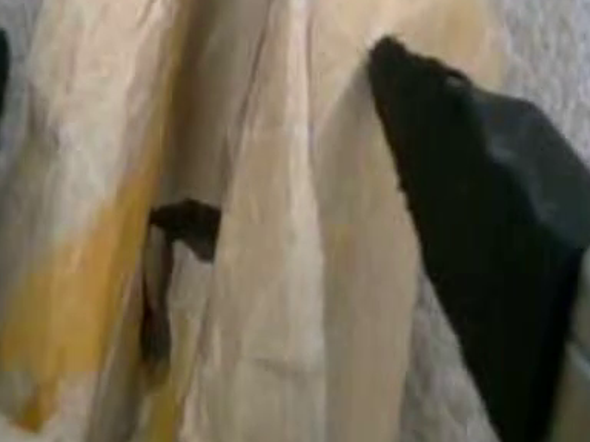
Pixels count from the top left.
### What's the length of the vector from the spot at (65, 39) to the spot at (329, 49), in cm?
4.7 centimeters

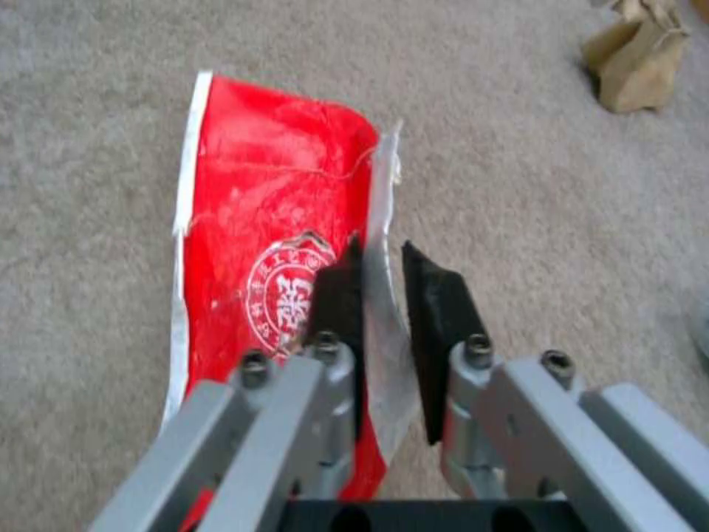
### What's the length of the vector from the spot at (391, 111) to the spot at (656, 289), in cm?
25.9 centimeters

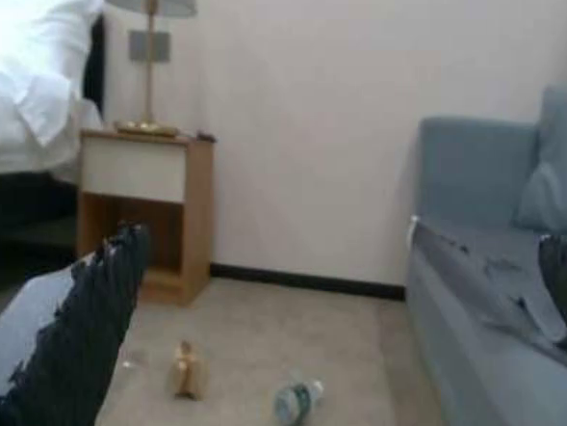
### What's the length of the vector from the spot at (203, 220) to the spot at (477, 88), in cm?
117.3 centimeters

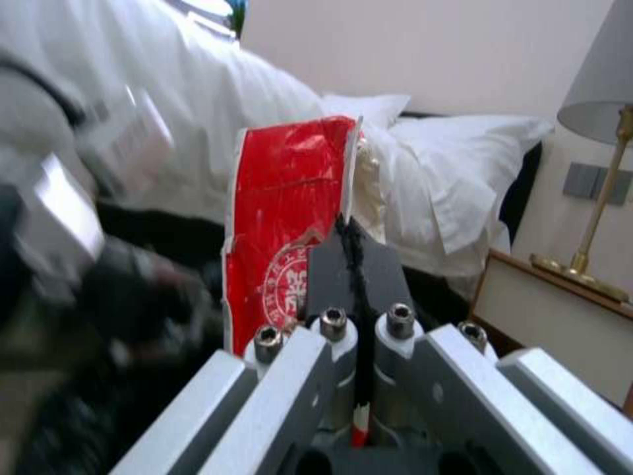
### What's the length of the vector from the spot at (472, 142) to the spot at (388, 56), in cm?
103.8 centimeters

